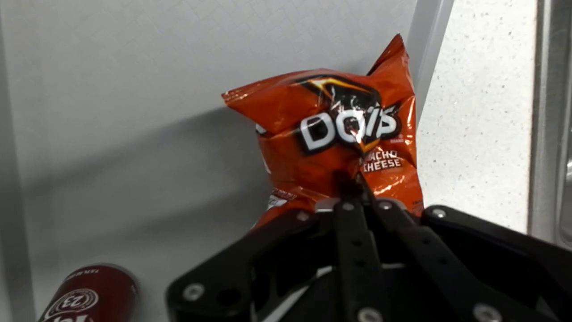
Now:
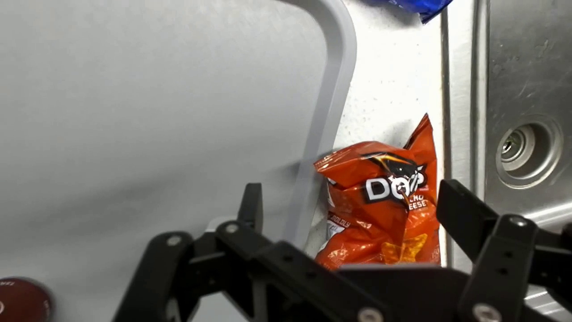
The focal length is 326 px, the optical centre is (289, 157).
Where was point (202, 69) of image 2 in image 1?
[284, 15]
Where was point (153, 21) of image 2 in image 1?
out of view
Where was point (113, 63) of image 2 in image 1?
[187, 14]
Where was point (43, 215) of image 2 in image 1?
[121, 195]
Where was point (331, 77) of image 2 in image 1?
[425, 13]
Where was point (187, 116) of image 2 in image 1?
[269, 71]
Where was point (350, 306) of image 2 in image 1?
on the gripper
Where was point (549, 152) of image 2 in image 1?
out of view
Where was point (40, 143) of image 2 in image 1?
[112, 115]
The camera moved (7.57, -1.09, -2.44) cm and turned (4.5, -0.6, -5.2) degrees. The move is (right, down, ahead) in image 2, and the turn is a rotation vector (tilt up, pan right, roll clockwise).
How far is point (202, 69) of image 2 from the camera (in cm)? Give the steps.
Same point in image 1: (284, 15)
Lens distortion: small
Without the rotation = (284, 15) rotated by (-4.5, 0.6, 5.2) degrees = (299, 45)
Parallax in x = 299 - 202 = 97 px
Pixels from centre = 299 - 289 = 10 px
Depth = (focal length * move right - pixels from centre * move ahead) / parallax = (326 * 7.57 - 10 * (-2.44)) / 97 = (2467.82 - (-24.4)) / 97 = 2492.22 / 97 = 25.7 cm
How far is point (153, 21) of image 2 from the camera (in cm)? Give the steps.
Same point in image 1: out of view, so can't triangulate
Depth by eye ≈ 24.1 cm
